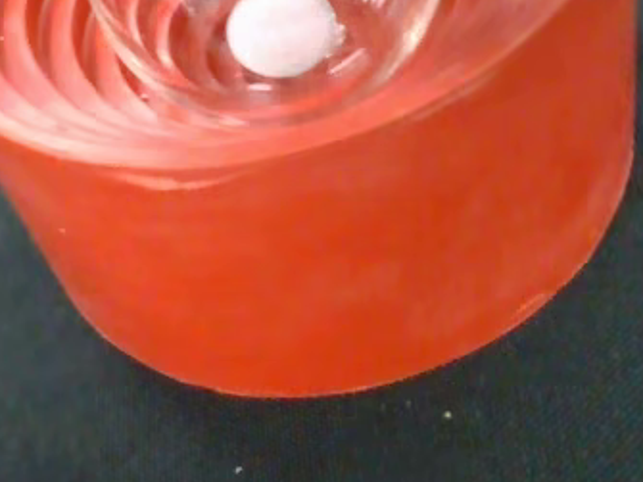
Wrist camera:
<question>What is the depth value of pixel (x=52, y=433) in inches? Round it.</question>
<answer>~6 in</answer>
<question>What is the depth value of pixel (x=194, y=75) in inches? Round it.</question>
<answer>~6 in</answer>
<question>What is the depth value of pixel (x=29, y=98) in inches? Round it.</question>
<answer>~6 in</answer>
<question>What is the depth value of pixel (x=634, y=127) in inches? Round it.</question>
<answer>~7 in</answer>
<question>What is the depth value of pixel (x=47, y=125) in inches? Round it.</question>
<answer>~5 in</answer>
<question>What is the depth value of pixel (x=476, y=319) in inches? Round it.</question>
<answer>~6 in</answer>
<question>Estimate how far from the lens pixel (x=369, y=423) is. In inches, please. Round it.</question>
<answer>~6 in</answer>
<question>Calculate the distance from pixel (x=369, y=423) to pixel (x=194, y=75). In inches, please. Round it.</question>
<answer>~2 in</answer>
